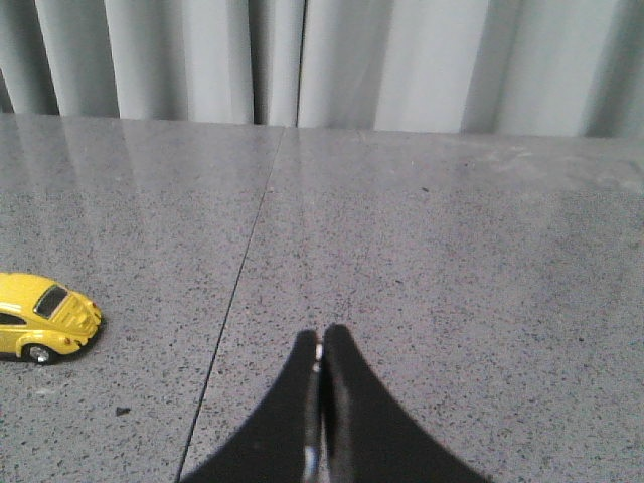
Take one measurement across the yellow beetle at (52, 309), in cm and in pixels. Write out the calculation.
Real size ≈ 4.8 cm
Edges: (52, 279), (52, 357)
Size in pixels = 357 − 279 = 78 px
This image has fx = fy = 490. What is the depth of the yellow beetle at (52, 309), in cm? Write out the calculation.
Distance from the camera = focal length × real size ÷ size in pixels = 490 × 4.8 ÷ 78 = 30.2 cm
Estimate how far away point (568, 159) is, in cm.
61.0
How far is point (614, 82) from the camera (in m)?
0.656
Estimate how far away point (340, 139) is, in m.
0.647
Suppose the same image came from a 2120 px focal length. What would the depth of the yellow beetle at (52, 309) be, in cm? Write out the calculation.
Distance from the camera = focal length × real size ÷ size in pixels = 2120 × 4.8 ÷ 78 = 130.5 cm
